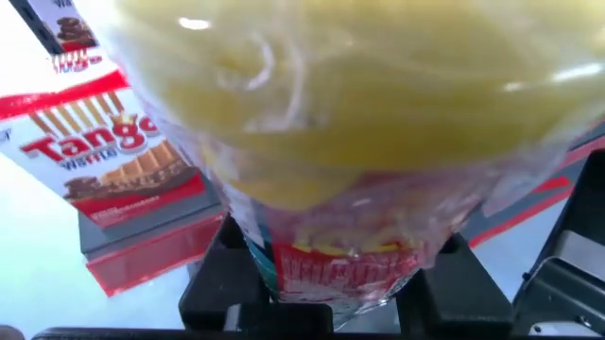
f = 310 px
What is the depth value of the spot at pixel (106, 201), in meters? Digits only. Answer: 0.241
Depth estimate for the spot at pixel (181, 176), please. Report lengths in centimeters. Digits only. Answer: 25.8
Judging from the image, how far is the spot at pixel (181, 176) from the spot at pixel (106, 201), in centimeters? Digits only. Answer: 5.9
